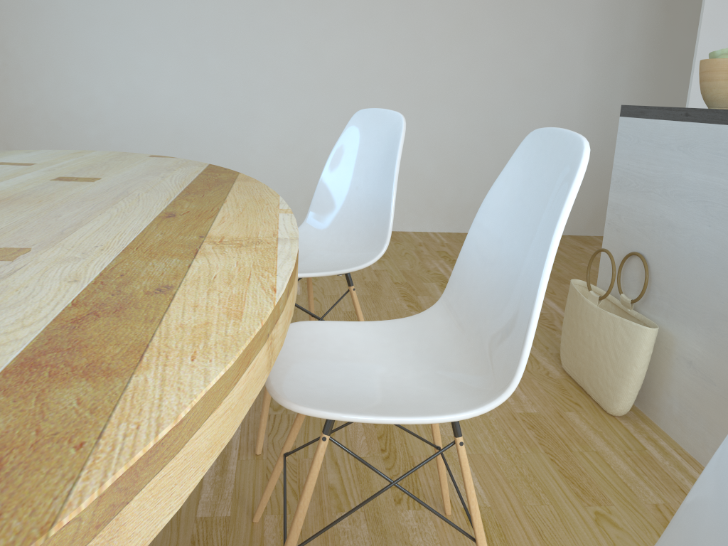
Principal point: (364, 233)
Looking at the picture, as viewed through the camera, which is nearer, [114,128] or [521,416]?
[521,416]

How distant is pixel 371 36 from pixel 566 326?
8.58 ft

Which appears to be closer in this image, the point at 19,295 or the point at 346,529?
the point at 19,295

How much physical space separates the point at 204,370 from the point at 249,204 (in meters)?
0.73

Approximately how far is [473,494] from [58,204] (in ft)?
2.83

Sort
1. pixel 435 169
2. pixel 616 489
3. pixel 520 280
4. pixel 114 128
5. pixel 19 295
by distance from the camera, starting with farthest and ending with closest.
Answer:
pixel 435 169
pixel 114 128
pixel 616 489
pixel 520 280
pixel 19 295

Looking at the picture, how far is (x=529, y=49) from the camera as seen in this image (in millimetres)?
4319

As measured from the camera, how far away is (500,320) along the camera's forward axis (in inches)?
43.5

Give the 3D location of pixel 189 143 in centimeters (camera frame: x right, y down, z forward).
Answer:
(-116, -60, 418)

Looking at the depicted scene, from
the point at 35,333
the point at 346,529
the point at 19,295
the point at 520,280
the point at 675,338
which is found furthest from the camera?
the point at 675,338

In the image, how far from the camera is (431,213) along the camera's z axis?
4.49m

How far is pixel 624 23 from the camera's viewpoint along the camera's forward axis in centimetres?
436

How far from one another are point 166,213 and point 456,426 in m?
0.60

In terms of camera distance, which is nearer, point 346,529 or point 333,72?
point 346,529

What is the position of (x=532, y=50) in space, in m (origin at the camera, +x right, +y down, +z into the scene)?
(1.16, -1.25, 4.32)

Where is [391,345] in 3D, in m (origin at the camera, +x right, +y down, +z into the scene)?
(0.05, 0.22, 1.25)

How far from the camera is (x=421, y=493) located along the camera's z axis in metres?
1.53

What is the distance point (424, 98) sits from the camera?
14.1ft

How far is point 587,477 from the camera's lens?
1633mm

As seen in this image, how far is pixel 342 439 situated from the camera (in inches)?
68.9

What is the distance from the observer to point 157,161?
5.83 feet

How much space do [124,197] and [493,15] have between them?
3607 millimetres

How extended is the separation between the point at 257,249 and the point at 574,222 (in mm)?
4149
